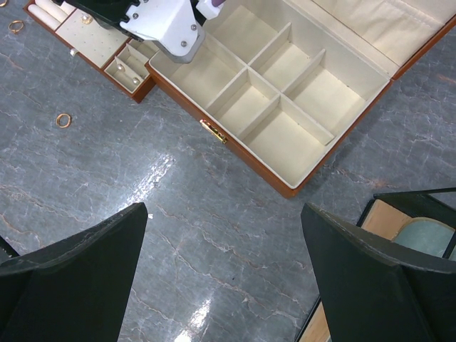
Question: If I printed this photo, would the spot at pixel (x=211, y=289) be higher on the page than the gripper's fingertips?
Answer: no

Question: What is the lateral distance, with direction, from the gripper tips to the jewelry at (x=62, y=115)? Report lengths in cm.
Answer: 22.5 left

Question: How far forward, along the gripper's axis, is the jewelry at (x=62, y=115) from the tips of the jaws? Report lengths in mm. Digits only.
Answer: 229

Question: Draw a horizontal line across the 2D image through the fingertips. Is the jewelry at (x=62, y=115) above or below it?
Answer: above

